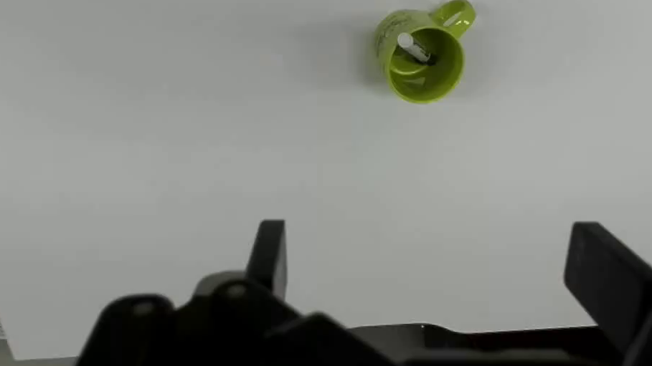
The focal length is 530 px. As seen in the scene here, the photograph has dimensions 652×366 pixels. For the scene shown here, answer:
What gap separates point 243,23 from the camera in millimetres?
617

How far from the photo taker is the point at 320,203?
747 millimetres

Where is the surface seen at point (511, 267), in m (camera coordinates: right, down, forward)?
(0.294, 0.135, 0.835)

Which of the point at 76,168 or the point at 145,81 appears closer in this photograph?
the point at 145,81

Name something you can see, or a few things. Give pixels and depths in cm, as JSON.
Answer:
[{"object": "cup", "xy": [445, 79], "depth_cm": 58.9}, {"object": "table", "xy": [192, 167], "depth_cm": 70.3}, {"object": "marker", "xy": [416, 50], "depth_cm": 55.2}]

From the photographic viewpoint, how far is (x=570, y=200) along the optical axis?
781 millimetres

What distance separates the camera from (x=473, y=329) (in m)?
0.897

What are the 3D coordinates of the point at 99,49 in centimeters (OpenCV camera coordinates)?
(-26.5, -15.7, 61.7)

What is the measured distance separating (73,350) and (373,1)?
701mm

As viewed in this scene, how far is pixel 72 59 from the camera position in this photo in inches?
24.42

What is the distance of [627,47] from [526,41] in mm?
136

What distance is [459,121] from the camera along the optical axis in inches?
27.65

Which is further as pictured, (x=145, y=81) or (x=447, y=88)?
(x=145, y=81)

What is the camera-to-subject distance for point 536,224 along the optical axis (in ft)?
2.617

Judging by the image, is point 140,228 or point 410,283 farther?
point 410,283

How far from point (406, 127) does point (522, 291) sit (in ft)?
1.217

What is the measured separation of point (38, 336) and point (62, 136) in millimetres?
354

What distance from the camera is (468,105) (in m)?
0.693
